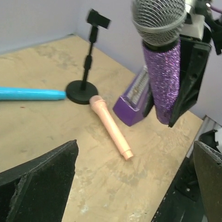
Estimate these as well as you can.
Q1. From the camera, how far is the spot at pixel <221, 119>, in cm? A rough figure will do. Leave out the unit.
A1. 76

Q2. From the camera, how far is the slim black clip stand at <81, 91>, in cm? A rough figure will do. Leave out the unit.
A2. 70

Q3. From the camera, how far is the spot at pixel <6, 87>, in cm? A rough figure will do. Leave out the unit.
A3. 60

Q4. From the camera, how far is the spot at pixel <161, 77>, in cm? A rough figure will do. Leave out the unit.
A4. 23

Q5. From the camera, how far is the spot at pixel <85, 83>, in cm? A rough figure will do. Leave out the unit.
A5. 68

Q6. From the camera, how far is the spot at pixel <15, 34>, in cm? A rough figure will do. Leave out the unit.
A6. 78

